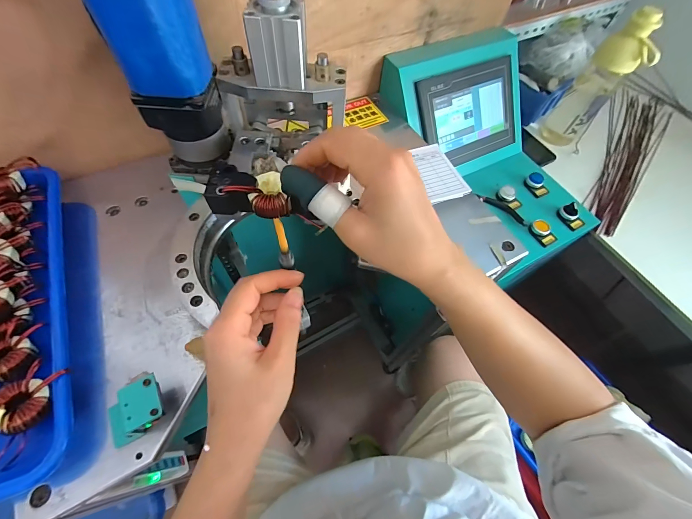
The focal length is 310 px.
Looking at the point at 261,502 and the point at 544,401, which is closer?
the point at 544,401

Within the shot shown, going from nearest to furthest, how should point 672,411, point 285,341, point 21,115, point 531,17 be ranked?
point 285,341, point 21,115, point 531,17, point 672,411

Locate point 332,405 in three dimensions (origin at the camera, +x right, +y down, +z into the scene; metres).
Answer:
(-0.050, 0.552, 1.162)

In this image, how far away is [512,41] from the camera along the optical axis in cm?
53.6

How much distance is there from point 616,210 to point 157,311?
76.6 cm

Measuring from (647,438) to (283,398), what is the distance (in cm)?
25.5

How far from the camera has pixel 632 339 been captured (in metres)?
1.053

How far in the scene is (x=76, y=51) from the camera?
0.303m

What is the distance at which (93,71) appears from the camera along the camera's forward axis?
32.0 cm

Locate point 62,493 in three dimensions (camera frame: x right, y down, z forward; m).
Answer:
(-0.223, 0.184, 0.241)

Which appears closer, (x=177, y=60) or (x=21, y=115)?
(x=177, y=60)

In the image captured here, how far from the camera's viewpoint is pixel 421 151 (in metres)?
0.461

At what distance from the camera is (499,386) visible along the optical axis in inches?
11.24

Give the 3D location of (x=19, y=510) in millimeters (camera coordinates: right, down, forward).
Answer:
(-249, 192, 234)

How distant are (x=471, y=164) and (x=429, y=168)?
17.5 cm

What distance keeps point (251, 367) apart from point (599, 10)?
103.7cm

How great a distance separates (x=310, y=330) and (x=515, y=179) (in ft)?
2.774

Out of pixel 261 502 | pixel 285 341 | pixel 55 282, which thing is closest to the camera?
pixel 285 341

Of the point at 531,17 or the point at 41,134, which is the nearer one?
the point at 41,134

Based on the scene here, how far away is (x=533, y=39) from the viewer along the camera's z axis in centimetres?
65.7

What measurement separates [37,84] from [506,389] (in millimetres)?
550

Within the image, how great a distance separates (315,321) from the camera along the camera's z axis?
1.158 meters

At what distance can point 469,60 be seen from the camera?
0.507m
